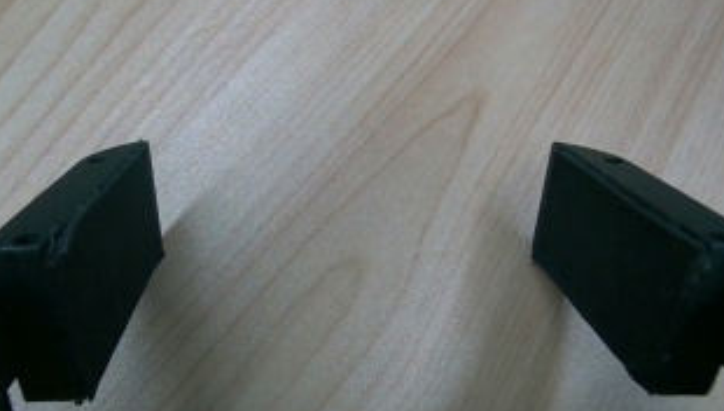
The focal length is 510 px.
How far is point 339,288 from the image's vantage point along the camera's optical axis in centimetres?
10.1

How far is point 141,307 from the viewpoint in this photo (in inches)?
3.77

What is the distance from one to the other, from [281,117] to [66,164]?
0.048m

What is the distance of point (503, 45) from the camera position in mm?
128

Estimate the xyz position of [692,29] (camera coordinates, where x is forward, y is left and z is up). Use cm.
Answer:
(13.6, -8.5, 4.6)

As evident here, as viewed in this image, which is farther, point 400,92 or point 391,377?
point 400,92

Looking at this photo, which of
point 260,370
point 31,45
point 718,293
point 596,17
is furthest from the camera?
point 596,17

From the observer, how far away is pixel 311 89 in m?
0.117

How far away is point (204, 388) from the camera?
0.092 meters

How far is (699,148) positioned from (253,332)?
10.8cm

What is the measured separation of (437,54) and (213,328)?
0.082m

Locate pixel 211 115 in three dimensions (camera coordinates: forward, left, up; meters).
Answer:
(0.112, 0.034, 0.020)

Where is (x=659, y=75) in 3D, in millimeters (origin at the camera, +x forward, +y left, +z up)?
(129, -72, 32)

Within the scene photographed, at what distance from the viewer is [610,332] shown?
0.082 meters

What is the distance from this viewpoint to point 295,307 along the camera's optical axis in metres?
0.099

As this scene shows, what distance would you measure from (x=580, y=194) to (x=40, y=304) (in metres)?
0.081

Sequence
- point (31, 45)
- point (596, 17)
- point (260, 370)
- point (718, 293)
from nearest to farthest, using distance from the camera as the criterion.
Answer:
point (718, 293)
point (260, 370)
point (31, 45)
point (596, 17)

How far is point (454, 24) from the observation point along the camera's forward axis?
129 mm

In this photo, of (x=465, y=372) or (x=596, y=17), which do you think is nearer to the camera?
(x=465, y=372)

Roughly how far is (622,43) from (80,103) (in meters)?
0.132

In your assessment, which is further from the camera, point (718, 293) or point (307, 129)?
point (307, 129)

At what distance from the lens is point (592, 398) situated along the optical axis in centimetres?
9.9
